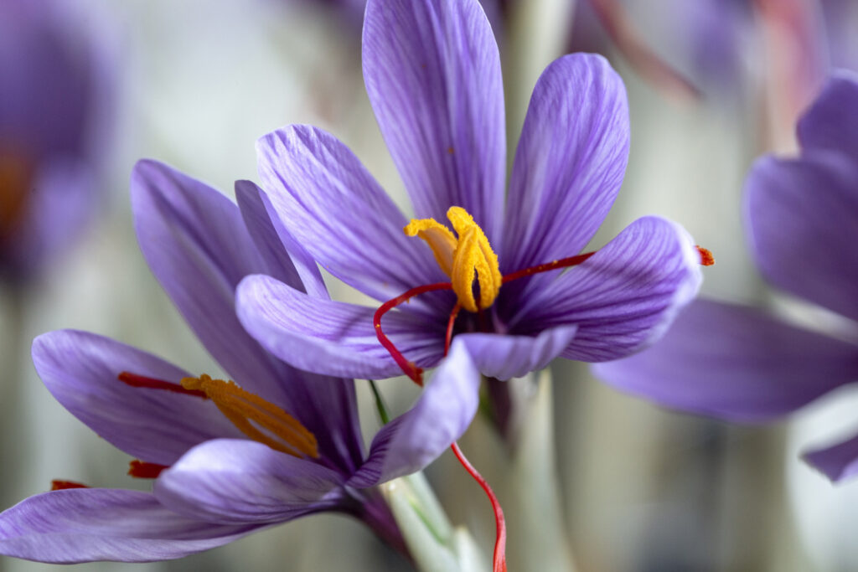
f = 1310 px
[request] What is the distance between the camera and the purple petal at pixel (207,297), in centimeters?
[reply] 12.8 centimetres
[request] is the camera less than 18 centimetres away from the spot at (548,237)
Return a boolean.
[reply] True
[request] Seen from the camera, which is farther off, the spot at (628,265) or the spot at (806,360)?
[reply] The spot at (806,360)
